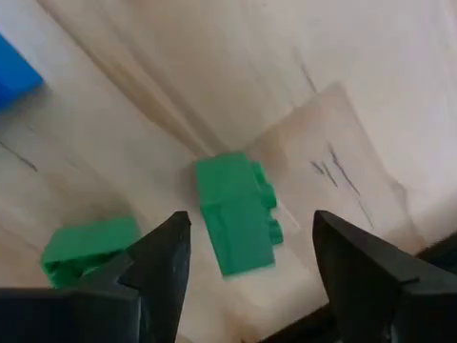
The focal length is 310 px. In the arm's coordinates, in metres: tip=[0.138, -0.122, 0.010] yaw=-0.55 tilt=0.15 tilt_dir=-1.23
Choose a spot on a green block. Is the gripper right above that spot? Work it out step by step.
Green block: at (83, 246)
Spot straight below the gripper: (248, 225)
Error right in the image ≈ -0.060 m
Error up in the image ≈ -0.010 m
Image right, in the arm's axes = (cos(yaw), sin(yaw)) = (cos(-0.55), sin(-0.55)) = (0.853, -0.523)
Image up, in the arm's axes = (-sin(yaw), cos(yaw)) = (0.523, 0.853)
Move = error right × image right + error up × image up = -0.060 × (0.853, -0.523) + (-0.010) × (0.523, 0.853) = (-0.056, 0.023) m
Goal = tip + move = (0.138, -0.122) + (-0.056, 0.023) = (0.082, -0.099) m
Length of the move = √((-0.056)² + 0.023²) = 0.061 m
Lined up (within 0.02 m)? 0.061 ≥ 0.02, so no
